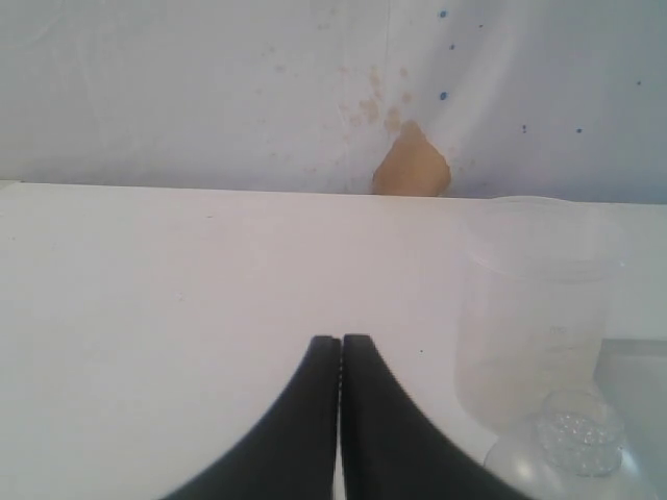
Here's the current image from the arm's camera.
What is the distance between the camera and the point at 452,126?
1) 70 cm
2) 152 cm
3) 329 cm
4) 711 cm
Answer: 1
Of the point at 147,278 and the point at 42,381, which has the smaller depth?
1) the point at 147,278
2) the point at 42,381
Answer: 2
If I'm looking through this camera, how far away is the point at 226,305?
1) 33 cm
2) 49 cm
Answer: 2
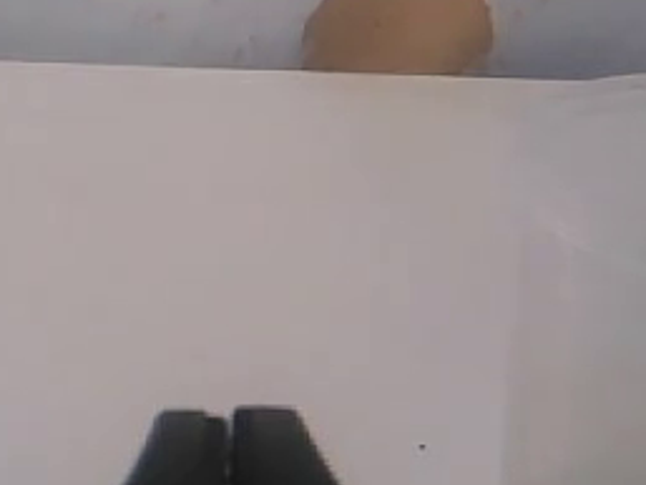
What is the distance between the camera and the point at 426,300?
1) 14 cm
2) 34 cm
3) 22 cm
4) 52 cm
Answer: 4
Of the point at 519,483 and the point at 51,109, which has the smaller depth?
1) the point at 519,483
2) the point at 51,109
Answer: 1
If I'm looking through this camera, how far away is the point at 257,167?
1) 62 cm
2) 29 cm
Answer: 1
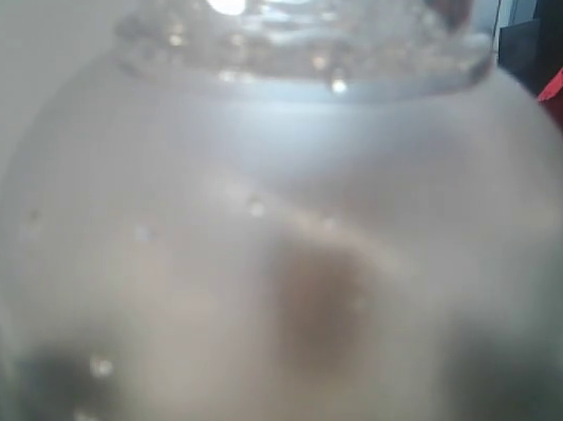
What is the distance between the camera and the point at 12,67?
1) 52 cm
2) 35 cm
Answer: 1
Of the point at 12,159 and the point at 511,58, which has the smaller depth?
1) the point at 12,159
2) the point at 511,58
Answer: 1
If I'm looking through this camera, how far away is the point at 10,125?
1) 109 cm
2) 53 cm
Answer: 2
